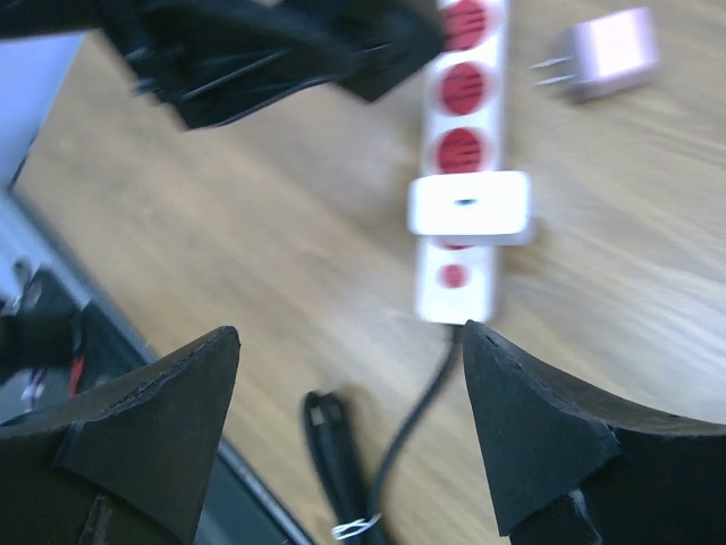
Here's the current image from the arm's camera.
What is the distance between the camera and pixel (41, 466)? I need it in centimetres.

Relative to the camera, pixel (41, 466) sits at a depth of 6.1 cm.

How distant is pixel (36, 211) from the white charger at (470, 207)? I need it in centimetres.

The vector from the white charger at (470, 207) to pixel (36, 211) has a length of 55.9 cm.

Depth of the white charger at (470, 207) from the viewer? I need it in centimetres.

The distance between the camera and the white charger at (470, 207) comes out to 22.7 cm.

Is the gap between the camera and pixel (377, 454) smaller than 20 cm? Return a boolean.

False

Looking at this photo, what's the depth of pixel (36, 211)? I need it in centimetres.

From the lens, pixel (36, 211) is about 54.5 cm away.

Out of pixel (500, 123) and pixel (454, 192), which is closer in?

In the depth comparison of pixel (500, 123) and pixel (454, 192), the closer one is pixel (454, 192).

